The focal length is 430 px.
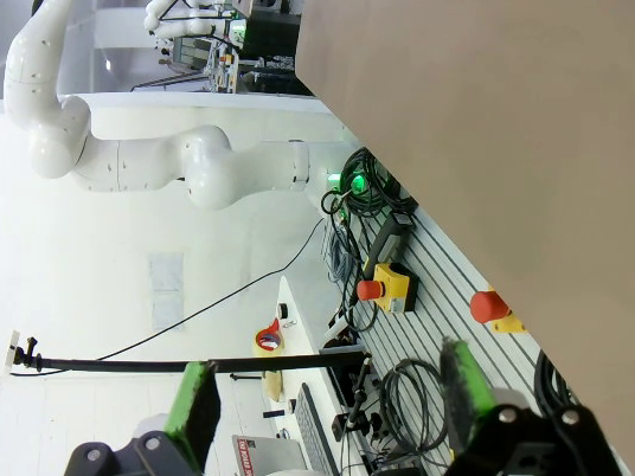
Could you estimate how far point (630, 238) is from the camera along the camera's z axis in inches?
10.72

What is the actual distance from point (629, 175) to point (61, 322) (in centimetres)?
167.3

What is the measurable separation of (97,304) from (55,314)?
191mm

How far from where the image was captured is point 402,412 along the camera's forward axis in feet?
2.693

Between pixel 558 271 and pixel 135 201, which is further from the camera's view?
pixel 135 201

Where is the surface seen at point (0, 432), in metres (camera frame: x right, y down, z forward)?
(-1.408, 0.845, 1.382)

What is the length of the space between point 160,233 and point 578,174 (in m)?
1.194

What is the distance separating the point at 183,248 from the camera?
4.360 ft

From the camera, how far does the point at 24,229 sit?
1163 millimetres

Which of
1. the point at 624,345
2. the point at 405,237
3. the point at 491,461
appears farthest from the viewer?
the point at 405,237

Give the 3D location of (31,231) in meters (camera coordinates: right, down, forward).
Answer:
(-0.920, -0.026, 1.174)

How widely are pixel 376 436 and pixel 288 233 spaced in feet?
2.368

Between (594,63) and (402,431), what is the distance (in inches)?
29.19

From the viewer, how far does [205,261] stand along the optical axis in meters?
1.372

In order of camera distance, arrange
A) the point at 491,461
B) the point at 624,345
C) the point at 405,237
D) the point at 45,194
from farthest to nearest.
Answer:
1. the point at 45,194
2. the point at 405,237
3. the point at 624,345
4. the point at 491,461

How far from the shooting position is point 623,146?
275 millimetres

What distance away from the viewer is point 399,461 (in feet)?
2.529

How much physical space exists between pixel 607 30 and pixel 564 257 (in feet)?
0.693

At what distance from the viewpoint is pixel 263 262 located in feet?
4.669

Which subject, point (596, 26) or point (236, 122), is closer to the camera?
point (596, 26)

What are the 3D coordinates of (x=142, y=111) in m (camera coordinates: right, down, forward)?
(-0.469, -0.339, 1.060)

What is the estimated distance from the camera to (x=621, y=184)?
281 mm

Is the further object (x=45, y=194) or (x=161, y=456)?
(x=45, y=194)
